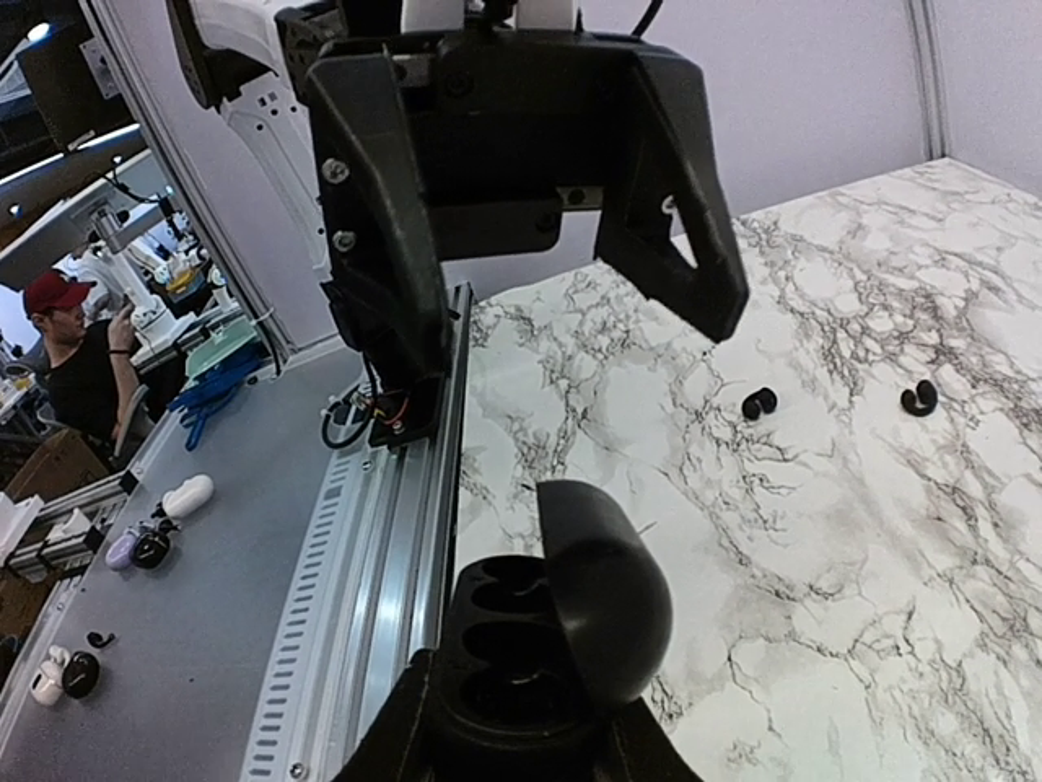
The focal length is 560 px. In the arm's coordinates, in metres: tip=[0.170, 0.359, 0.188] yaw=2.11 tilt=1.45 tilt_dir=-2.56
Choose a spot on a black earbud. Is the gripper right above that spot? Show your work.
Black earbud: at (920, 403)
Going straight down, the gripper lands at: (513, 671)
Error right in the image ≈ 0.231 m
Error up in the image ≈ 0.196 m
Image right, in the arm's axes = (cos(yaw), sin(yaw)) = (cos(2.11), sin(2.11)) = (-0.513, 0.858)
Image up, in the arm's axes = (-sin(yaw), cos(yaw)) = (-0.858, -0.513)
Move = error right · image right + error up · image up = 0.231 · (-0.513, 0.858) + 0.196 · (-0.858, -0.513) = (-0.287, 0.098) m
Target = tip + move = (0.170, 0.359) + (-0.287, 0.098) = (-0.117, 0.457) m
Distance to move = √((-0.287)² + 0.098²) = 0.303 m
Lined up (within 0.02 m)? 0.303 ≥ 0.02, so no
